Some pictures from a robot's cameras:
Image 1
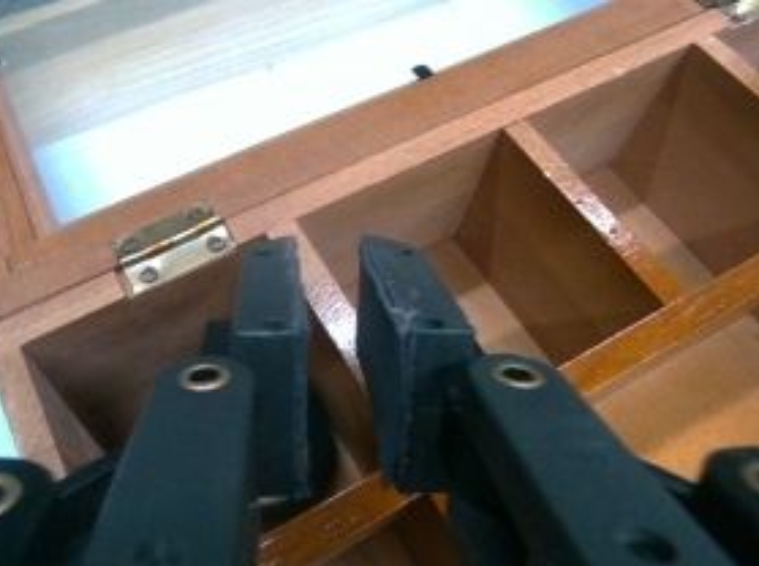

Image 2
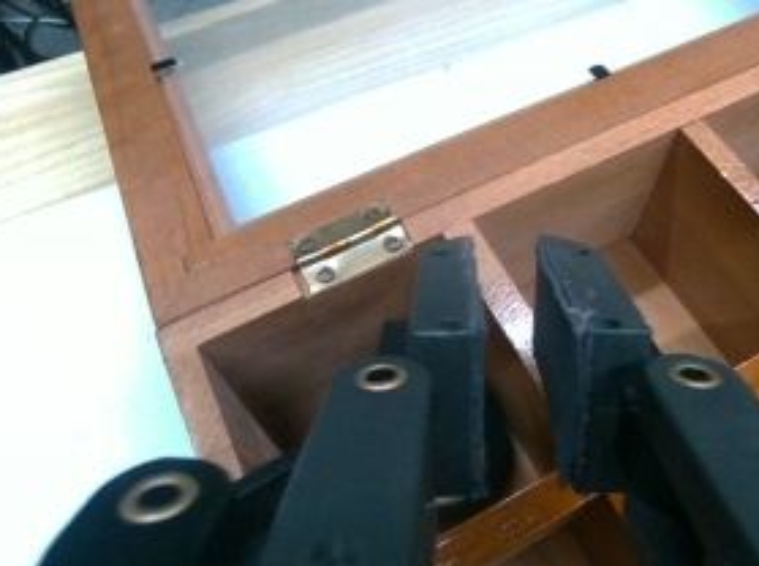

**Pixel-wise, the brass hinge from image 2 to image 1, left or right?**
Left

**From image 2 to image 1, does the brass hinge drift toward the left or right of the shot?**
Left

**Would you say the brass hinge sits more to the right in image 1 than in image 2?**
No

